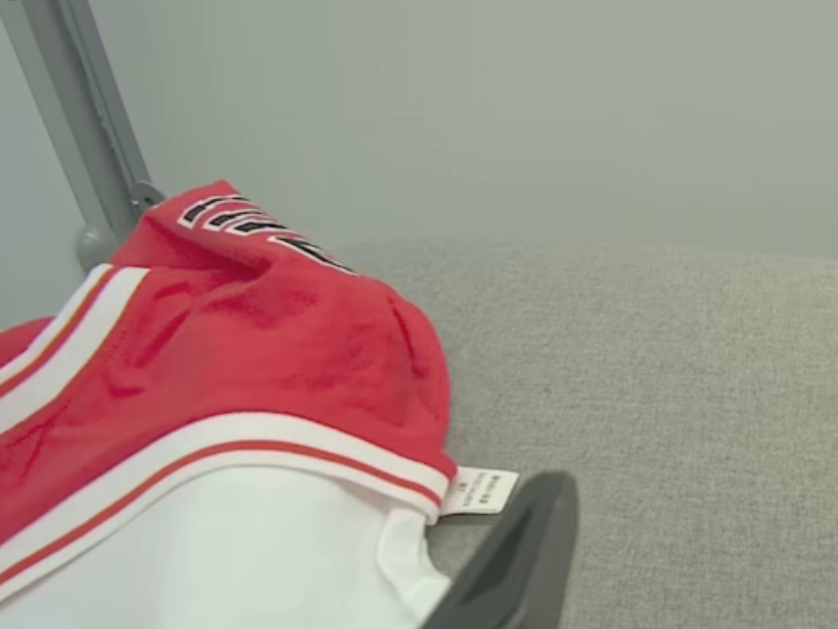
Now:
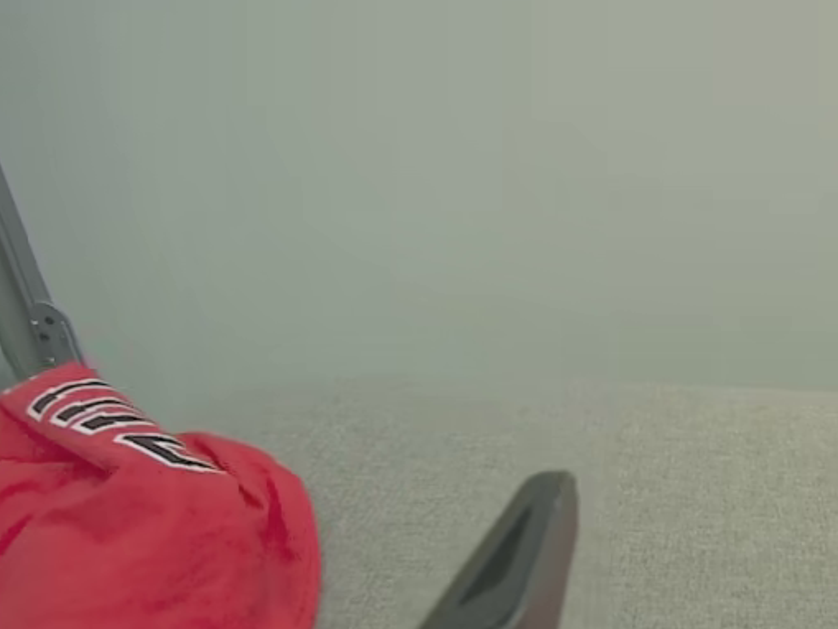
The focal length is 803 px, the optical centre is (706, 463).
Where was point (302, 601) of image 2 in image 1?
[437, 408]
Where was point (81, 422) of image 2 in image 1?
[233, 226]
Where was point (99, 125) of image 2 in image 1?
[195, 3]
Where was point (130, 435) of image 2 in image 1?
[281, 237]
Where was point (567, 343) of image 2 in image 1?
[646, 234]
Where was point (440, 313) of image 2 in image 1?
[522, 201]
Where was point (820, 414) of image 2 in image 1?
out of view
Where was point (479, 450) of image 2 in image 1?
[586, 296]
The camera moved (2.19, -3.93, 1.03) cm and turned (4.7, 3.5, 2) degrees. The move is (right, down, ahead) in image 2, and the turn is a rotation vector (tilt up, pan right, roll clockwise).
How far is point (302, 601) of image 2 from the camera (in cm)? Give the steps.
In image 1: (437, 408)
Lens distortion: small
With the camera's turn undone = (437, 408) rotated by (-4.7, -3.5, -2) degrees = (381, 484)
Disparity in y = 484 − 601 = -117 px
Pixels from centre = 484 − 463 = 21 px
Depth = (focal length × move down − pixels from centre × move ahead) ÷ disparity = (803 × (-3.93) − 21 × 1.03) ÷ (-117) = (-3155.79 − 21.63) ÷ (-117) = -3177.42 ÷ (-117) = 27.2 cm
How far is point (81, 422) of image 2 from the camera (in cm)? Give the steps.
In image 1: (233, 226)
Lens distortion: too large to triangulate
Depth ≈ 25.3 cm
